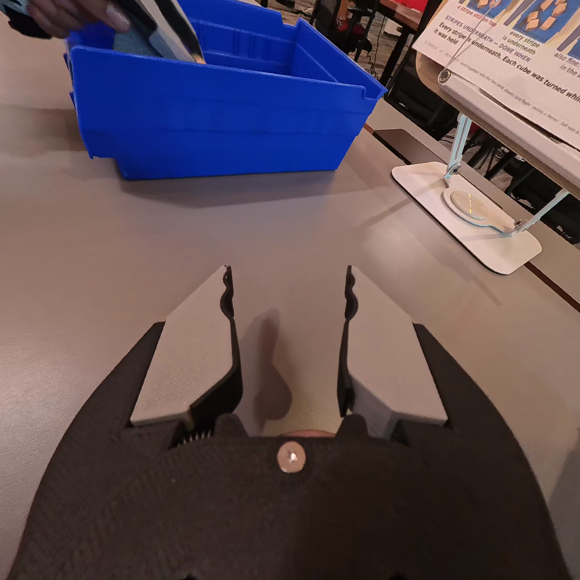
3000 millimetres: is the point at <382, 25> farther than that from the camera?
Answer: yep
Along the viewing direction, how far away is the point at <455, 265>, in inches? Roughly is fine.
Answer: 12 inches
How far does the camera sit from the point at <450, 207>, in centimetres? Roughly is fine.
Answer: 36 centimetres
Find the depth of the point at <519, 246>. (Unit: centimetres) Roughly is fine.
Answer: 36 centimetres
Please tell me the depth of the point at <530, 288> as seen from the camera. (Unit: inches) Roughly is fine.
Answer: 12 inches
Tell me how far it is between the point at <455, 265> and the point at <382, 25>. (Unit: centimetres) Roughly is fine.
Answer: 547 centimetres
